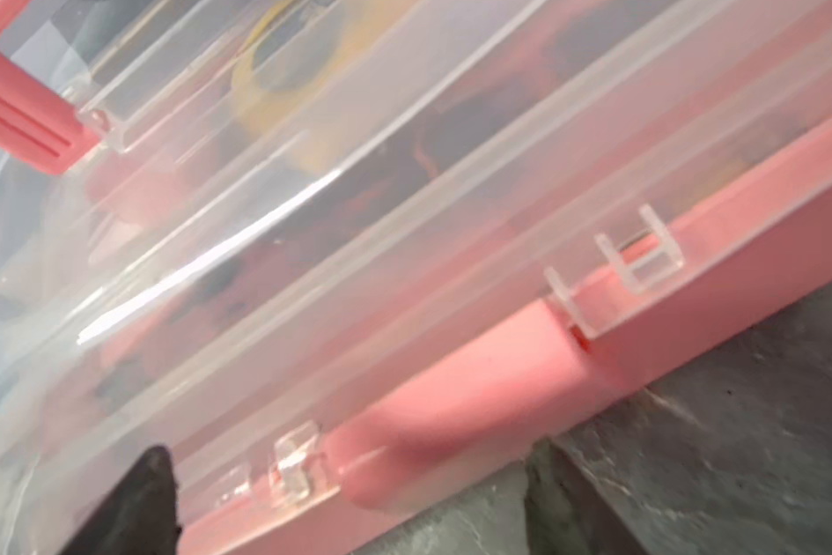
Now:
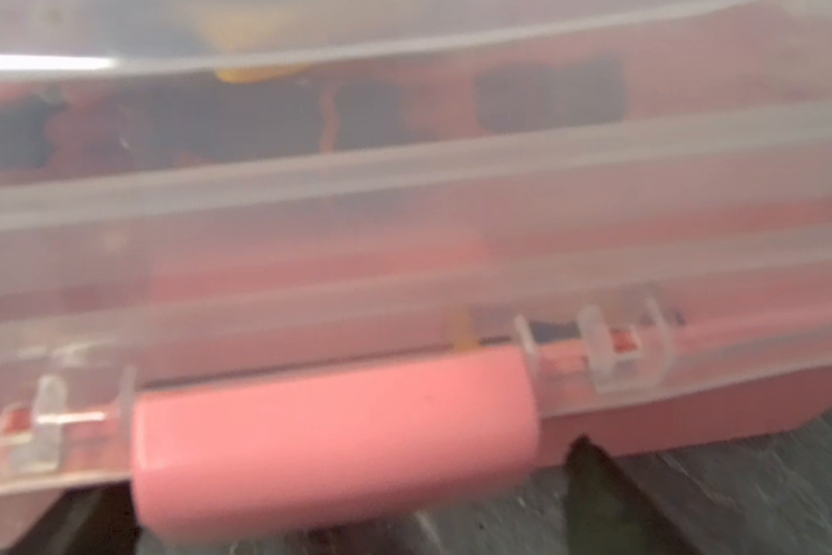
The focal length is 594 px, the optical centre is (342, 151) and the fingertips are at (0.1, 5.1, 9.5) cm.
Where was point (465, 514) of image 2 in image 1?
[708, 390]
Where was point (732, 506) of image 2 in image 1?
out of view
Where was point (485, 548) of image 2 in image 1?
[740, 408]
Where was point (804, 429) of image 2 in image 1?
out of view
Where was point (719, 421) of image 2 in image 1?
out of view
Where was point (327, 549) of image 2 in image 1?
[604, 461]
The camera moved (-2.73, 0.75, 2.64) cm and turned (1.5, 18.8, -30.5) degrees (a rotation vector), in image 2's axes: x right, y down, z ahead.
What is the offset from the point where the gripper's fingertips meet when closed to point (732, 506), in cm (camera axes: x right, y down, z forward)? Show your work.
Match in image 1: out of view, so can't triangulate
Estimated depth ≈ 13.5 cm
Right of the camera ≈ 8.9 cm
Down from the camera ≈ 7.6 cm
From the fingertips = (right, down, depth) − fingertips = (8.9, 7.6, 13.5) − (0.1, 5.1, 9.5) = (8.8, 2.5, 4.0) cm
Is that point where the fingertips would close? no
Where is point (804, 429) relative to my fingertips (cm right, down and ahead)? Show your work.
Match in image 1: out of view, so can't triangulate
Estimated depth ≈ 14.4 cm
Right of the camera ≈ 11.2 cm
Down from the camera ≈ 6.3 cm
From the fingertips = (right, down, depth) − fingertips = (11.2, 6.3, 14.4) − (0.1, 5.1, 9.5) = (11.1, 1.2, 4.9) cm
Is that point where the fingertips would close? no
